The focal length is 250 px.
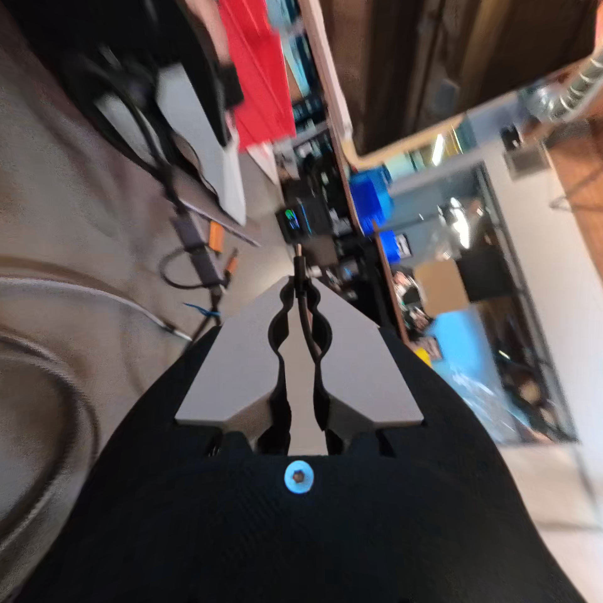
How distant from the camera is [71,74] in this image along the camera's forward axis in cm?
13.0

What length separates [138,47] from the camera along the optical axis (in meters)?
0.12

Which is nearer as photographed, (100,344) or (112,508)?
(112,508)

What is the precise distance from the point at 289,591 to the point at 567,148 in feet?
15.54

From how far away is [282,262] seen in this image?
1.472 ft

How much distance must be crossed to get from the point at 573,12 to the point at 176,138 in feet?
2.24

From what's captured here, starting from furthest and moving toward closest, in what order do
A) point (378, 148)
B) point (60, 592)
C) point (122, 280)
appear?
point (378, 148), point (122, 280), point (60, 592)

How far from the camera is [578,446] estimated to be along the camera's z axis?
290.4 cm

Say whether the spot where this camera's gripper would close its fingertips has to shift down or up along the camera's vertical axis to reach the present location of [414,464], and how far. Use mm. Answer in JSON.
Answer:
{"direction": "down", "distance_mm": 49}

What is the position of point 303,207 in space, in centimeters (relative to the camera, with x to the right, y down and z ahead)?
(0.4, -17.2, 46.4)

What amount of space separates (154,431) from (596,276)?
176.91 inches

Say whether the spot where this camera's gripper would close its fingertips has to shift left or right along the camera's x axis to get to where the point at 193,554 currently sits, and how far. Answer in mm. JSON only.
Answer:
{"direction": "left", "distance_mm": 17}

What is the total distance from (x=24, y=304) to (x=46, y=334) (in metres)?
0.02

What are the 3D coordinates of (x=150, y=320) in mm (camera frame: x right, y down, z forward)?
(-108, 14, 181)

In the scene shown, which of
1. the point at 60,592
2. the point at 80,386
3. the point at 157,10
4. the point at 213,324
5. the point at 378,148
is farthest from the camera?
the point at 378,148

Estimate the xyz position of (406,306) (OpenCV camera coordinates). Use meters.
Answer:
(0.695, 0.030, 1.674)

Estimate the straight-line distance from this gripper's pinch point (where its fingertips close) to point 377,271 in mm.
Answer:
1695

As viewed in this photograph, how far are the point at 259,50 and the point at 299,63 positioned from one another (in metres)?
0.45

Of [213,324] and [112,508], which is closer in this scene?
[112,508]

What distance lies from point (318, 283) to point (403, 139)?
0.48 m

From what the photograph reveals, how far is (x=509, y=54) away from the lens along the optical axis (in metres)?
0.43

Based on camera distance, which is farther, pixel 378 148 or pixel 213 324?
pixel 378 148

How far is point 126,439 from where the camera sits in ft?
0.20

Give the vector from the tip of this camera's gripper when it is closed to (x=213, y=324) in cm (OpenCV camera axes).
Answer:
(-8.4, 3.6, 8.9)

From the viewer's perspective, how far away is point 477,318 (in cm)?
340.2

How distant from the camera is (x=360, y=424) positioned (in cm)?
6.5

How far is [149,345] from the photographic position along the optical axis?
0.18m
